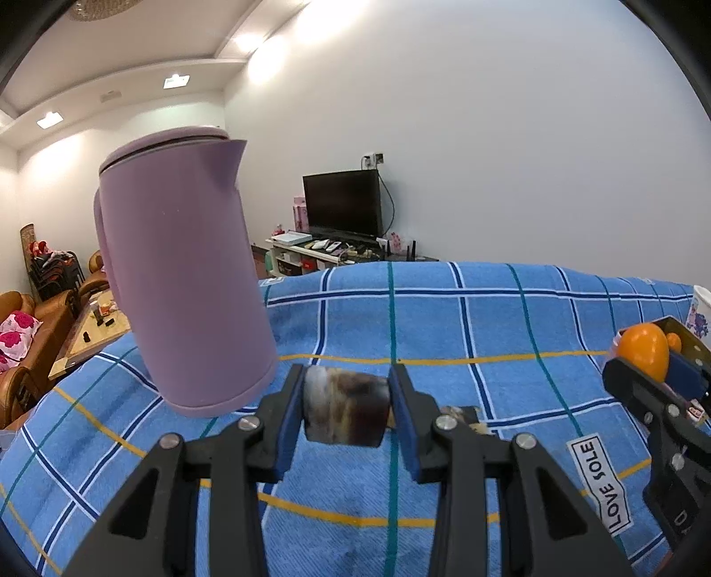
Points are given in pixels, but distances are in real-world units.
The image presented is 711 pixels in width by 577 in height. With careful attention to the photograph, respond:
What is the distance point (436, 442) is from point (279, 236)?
234.4cm

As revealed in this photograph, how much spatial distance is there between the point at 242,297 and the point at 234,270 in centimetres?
2.4

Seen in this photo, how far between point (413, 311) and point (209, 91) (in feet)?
15.740

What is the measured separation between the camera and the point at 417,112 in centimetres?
124.7

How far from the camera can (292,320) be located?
0.310m

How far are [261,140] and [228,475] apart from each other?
3307mm

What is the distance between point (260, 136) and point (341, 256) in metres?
2.097

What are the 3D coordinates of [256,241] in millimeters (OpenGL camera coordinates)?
(-1253, 861, -3513)

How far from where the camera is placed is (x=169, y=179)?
0.134 meters

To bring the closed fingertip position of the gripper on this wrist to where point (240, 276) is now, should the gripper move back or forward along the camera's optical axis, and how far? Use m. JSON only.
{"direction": "forward", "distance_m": 0.073}

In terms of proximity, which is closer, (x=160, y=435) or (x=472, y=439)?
(x=472, y=439)

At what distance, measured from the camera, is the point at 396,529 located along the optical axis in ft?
0.370

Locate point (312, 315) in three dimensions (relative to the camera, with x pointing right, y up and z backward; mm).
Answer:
(-39, -13, -305)

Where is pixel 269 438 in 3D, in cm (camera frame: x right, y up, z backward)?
(-2.3, -4.0, -7.2)

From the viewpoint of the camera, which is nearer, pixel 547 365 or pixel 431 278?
pixel 547 365

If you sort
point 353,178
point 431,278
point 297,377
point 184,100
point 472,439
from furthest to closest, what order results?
point 184,100 → point 353,178 → point 431,278 → point 297,377 → point 472,439

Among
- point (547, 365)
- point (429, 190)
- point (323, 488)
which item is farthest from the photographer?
point (429, 190)

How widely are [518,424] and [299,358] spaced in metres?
0.212

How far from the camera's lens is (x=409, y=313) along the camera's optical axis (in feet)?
0.921

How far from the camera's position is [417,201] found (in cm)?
150.4

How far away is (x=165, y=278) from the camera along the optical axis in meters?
0.158

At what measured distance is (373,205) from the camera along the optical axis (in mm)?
1607

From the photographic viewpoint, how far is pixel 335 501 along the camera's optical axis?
13.3cm

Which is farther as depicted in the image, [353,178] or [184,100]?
[184,100]

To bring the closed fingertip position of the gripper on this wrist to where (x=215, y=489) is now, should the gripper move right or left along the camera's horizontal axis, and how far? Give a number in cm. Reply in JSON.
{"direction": "left", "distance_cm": 3.2}

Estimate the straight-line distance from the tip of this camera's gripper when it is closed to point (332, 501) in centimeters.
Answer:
8.6

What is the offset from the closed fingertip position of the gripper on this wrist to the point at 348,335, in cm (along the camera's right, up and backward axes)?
(0.1, 0.2, -15.5)
